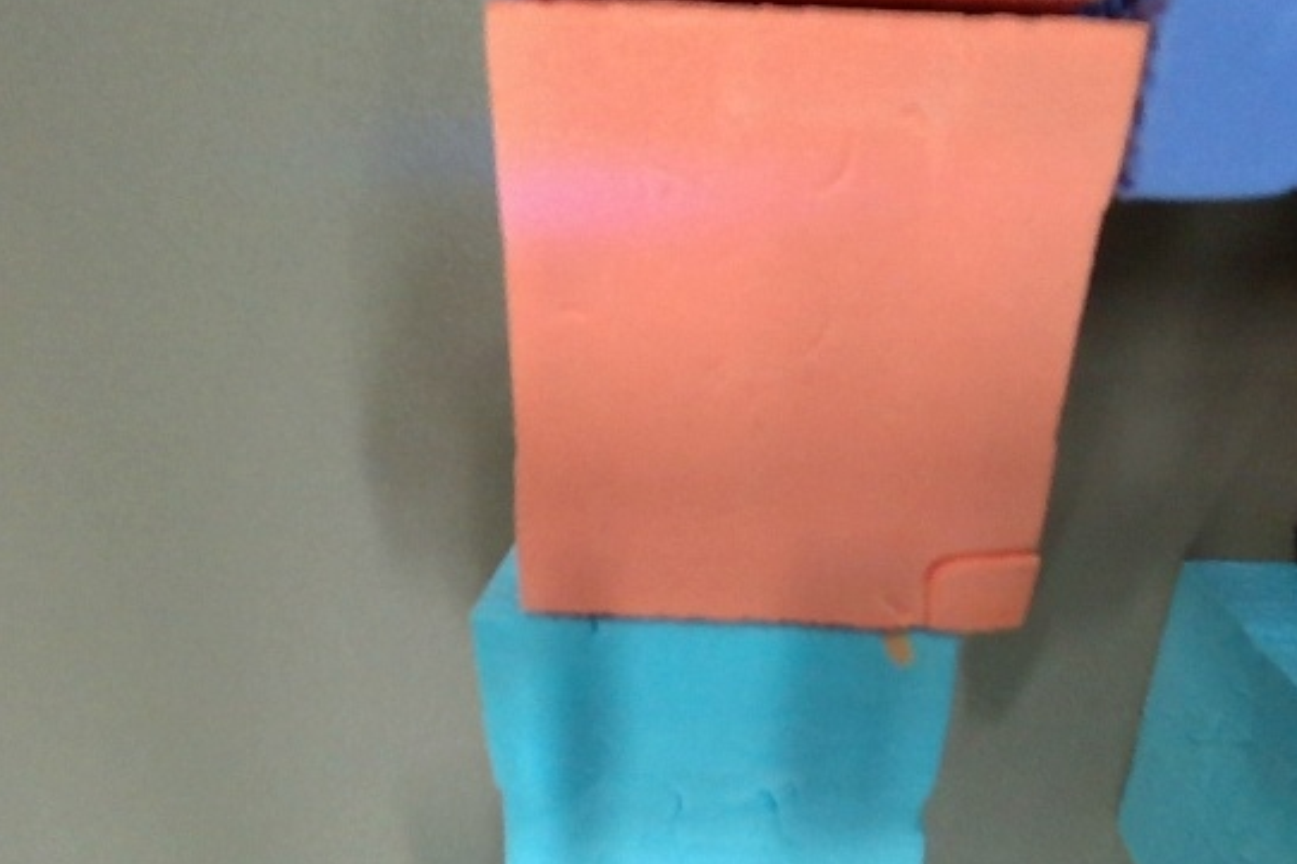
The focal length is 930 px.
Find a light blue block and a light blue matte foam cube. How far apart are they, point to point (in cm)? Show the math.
Light blue block: pixel (716, 783), depth: about 11.9 cm
Light blue matte foam cube: pixel (1295, 89), depth: about 8.2 cm
Offset in the image plane: about 8.8 cm
Depth offset = 11.9 - 8.2 = 3.7 cm
Distance = sqrt(offset in the image plane^2 + depth offset^2) = sqrt(8.8^2 + 3.7^2) = 9.5 cm
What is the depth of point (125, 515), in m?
0.172
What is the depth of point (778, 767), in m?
0.117
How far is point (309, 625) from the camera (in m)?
0.182
